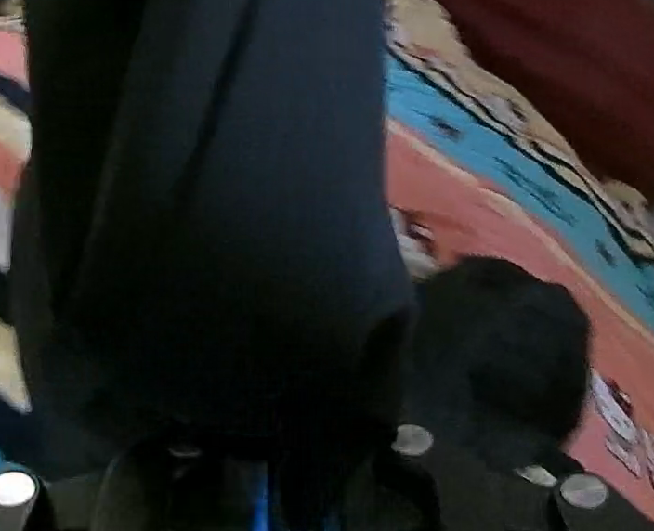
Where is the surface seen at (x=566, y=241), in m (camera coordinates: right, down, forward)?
(0.526, -0.039, 1.179)

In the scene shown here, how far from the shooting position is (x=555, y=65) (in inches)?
57.49

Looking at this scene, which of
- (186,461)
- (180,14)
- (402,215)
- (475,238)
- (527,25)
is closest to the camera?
(180,14)

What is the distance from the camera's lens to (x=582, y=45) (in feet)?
4.662

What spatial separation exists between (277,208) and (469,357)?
50.6 cm

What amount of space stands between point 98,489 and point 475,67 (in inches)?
61.01

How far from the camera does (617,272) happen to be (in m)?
1.296

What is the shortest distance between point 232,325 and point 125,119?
0.095 feet

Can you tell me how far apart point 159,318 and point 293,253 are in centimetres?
1.9

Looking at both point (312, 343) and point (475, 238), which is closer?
point (312, 343)

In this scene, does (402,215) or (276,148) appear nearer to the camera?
(276,148)

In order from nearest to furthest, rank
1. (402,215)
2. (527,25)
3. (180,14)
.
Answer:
1. (180,14)
2. (402,215)
3. (527,25)

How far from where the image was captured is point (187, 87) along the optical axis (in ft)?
0.197

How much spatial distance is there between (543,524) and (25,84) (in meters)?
0.524

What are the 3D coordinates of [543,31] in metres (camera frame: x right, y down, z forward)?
(0.616, -0.633, 1.411)

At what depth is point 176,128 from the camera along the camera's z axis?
61 mm

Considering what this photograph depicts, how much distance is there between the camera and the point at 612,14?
1.364 meters

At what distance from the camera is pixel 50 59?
63mm

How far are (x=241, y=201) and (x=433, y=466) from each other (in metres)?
0.046

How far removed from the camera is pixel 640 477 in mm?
814

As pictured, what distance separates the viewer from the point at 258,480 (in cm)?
8.2

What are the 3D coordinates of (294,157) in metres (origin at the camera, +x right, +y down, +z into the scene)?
(-0.004, -0.013, 0.069)

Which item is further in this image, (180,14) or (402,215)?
(402,215)
